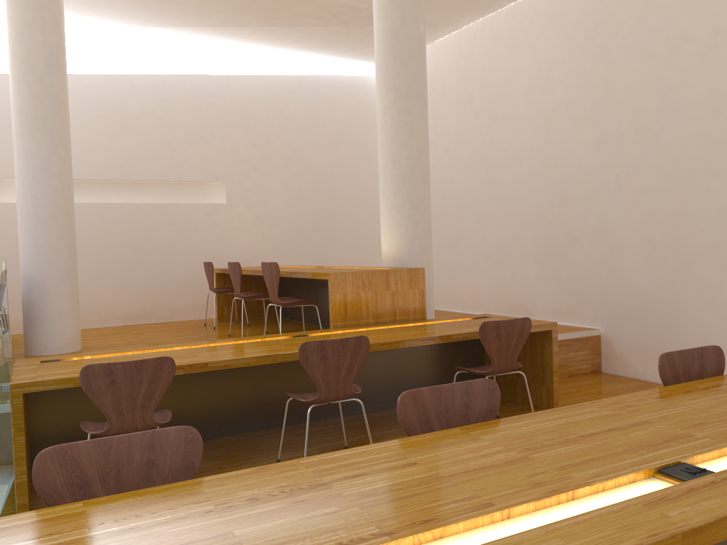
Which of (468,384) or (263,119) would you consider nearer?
(468,384)

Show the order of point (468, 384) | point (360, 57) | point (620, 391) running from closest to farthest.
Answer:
1. point (468, 384)
2. point (620, 391)
3. point (360, 57)

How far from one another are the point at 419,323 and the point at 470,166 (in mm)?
3076

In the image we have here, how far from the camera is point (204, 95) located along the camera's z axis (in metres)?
7.49

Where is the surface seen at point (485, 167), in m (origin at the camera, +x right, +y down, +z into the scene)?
(1.31, -1.13, 6.72)

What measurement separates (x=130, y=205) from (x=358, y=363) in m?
4.87

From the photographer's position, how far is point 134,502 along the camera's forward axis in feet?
4.43

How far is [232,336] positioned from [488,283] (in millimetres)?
2773

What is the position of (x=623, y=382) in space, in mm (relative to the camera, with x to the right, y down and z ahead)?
(2080, 877, 5033)

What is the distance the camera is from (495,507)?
1.26 meters

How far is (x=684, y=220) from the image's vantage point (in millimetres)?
4697

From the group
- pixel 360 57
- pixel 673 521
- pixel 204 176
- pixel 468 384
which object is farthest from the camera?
pixel 360 57

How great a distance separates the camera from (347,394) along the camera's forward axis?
3202mm

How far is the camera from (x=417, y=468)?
59.1 inches

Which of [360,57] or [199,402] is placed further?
[360,57]

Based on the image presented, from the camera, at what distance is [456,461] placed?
154cm

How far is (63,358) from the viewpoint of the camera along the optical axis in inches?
133

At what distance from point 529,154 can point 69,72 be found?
503 centimetres

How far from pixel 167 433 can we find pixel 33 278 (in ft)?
13.4

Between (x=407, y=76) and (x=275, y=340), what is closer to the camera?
(x=275, y=340)

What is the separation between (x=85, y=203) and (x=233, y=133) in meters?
1.90

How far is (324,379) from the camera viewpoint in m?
3.12

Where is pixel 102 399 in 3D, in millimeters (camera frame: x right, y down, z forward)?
(-1098, 533, 2648)
